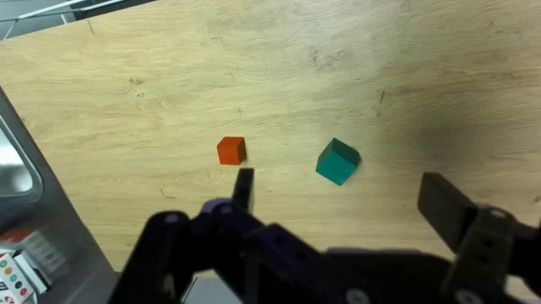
Is the spot at pixel (x=378, y=235) less than 900 mm away from where the picture was taken? Yes or no?
yes
Please tell me the depth of the spot at pixel (x=413, y=79) as seen from the camera. Measure in millimeters. Number only.
457
Compute the depth difference, the spot at pixel (x=4, y=90) minus the spot at pixel (x=510, y=206). Measure in millimeters. Number only.
121
I'd like to know the distance between the spot at pixel (x=4, y=90) and the spot at pixel (x=41, y=74). Measure in millimeters. Number only.
118
Tell me the distance from the viewpoint to the spot at pixel (x=459, y=131). Measure in millimeters. Number only.
480
